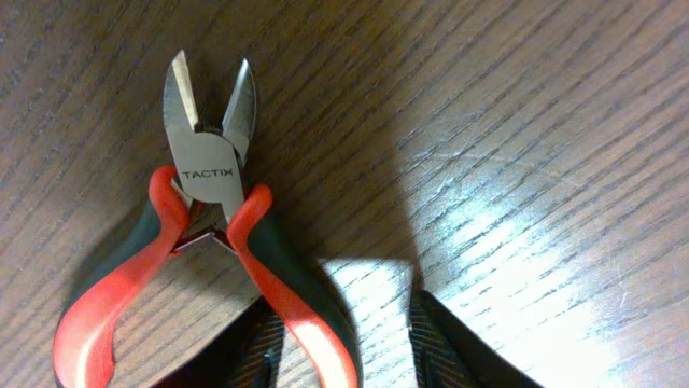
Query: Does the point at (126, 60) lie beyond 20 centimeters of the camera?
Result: No.
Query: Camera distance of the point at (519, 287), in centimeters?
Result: Estimated at 9.4 centimeters.
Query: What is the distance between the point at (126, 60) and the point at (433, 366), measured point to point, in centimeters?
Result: approx 9.1 centimeters
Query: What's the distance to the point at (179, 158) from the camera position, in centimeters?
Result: Estimated at 6.9 centimeters.
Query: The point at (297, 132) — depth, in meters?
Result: The point at (297, 132) sits about 0.077 meters away.
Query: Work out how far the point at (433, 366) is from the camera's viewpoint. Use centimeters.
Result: 7.5 centimeters.
